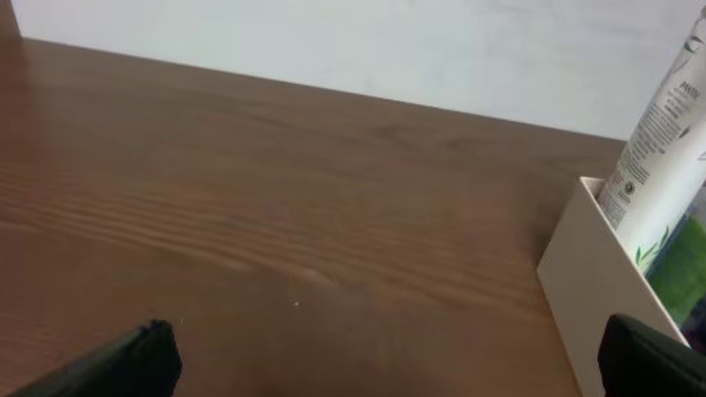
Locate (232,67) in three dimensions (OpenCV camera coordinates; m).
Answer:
(-0.164, -0.179, 0.614)

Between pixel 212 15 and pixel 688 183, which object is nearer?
pixel 688 183

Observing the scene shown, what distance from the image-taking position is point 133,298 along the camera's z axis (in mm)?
298

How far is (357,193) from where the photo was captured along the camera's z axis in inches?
16.56

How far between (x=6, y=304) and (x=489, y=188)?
395 mm

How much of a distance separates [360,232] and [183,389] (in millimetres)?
175

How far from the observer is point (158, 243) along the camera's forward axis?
341mm

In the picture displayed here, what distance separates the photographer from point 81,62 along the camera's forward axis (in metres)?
0.596

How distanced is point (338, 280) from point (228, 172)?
0.549 feet

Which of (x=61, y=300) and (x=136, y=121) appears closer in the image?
(x=61, y=300)

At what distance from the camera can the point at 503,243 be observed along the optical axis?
0.381 m

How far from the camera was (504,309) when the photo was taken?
0.319 m

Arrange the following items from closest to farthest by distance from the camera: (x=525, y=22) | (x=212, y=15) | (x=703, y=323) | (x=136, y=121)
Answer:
(x=703, y=323) → (x=136, y=121) → (x=525, y=22) → (x=212, y=15)

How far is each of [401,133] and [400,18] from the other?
145 mm

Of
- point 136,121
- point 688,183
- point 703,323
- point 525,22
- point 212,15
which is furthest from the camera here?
point 212,15

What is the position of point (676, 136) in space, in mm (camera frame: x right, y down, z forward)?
(176, -34, 230)

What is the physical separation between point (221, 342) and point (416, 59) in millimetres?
424

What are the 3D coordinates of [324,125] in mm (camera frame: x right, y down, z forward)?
(-32, -86, 523)

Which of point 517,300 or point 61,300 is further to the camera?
point 517,300

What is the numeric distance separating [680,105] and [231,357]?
0.294 metres

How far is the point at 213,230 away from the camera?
1.180ft

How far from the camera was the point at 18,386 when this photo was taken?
24.5 centimetres

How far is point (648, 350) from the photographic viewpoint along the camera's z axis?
0.077 meters
